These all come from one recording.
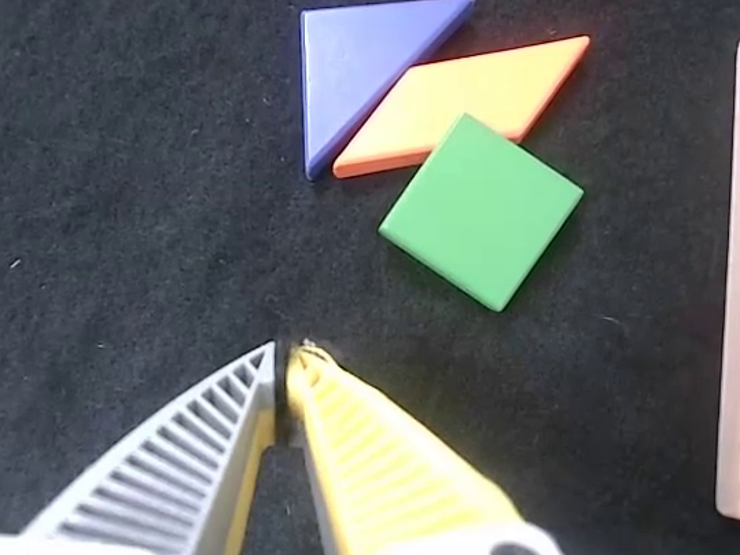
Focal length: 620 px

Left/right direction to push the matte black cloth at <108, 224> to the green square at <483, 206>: right.
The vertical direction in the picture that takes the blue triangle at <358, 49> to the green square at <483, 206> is down.
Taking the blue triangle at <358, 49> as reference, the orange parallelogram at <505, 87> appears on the right side in the photo.
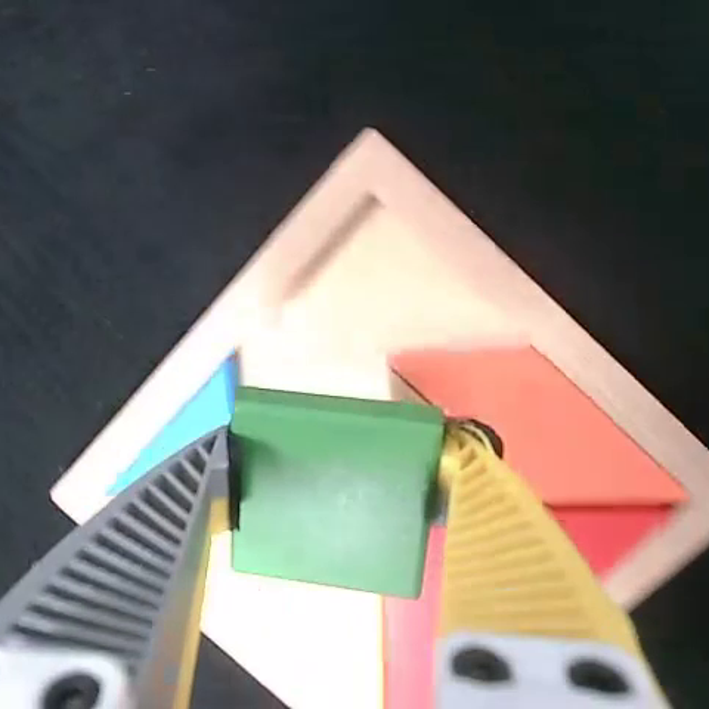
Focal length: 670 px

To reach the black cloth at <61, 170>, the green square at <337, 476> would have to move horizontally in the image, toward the left.
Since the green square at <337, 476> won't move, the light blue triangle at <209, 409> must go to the right in the image to meet it.
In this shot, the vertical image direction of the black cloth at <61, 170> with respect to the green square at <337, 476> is up.
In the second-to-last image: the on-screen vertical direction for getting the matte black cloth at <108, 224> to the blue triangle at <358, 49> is up
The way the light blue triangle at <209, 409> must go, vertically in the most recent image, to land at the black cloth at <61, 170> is up.
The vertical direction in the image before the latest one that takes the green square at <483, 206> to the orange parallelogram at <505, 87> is up.
